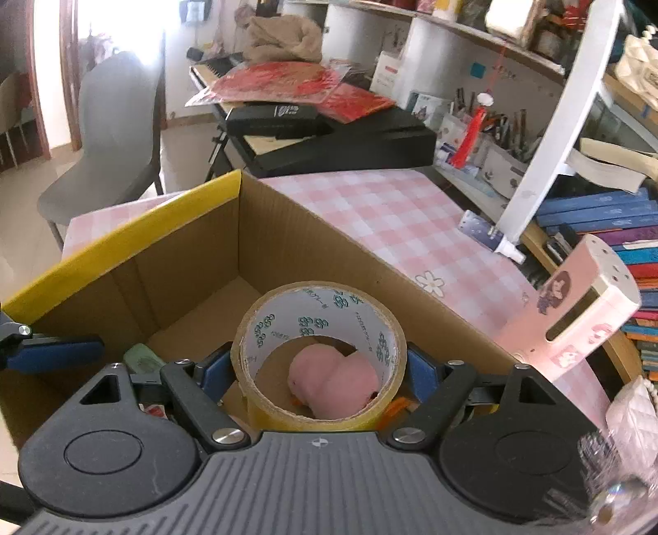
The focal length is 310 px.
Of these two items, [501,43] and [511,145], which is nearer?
[501,43]

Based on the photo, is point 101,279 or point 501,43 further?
point 501,43

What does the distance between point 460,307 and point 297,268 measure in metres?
0.205

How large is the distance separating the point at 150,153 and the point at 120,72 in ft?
1.109

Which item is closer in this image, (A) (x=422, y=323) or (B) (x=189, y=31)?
(A) (x=422, y=323)

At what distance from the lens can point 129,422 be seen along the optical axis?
0.053m

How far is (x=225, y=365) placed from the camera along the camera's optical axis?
4.44 inches

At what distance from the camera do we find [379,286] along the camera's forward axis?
0.182 m

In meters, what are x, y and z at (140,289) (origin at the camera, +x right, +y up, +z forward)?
(-0.127, -0.011, 0.192)

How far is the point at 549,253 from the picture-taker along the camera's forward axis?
37.0cm

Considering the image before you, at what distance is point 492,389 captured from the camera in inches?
3.17

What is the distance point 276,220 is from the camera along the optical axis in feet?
0.702

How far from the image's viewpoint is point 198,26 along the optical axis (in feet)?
5.075

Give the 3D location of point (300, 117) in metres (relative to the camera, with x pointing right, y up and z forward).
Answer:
(-0.031, 0.261, 0.466)

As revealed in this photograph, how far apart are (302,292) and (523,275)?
15.42 inches

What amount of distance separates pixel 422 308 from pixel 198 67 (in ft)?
3.765

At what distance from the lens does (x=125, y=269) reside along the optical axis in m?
0.170

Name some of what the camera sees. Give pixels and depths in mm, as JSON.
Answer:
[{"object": "pink checked cloth", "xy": [395, 222], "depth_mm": 407}, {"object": "tape roll", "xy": [318, 354], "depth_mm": 208}, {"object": "pink case", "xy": [575, 313], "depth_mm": 174}]
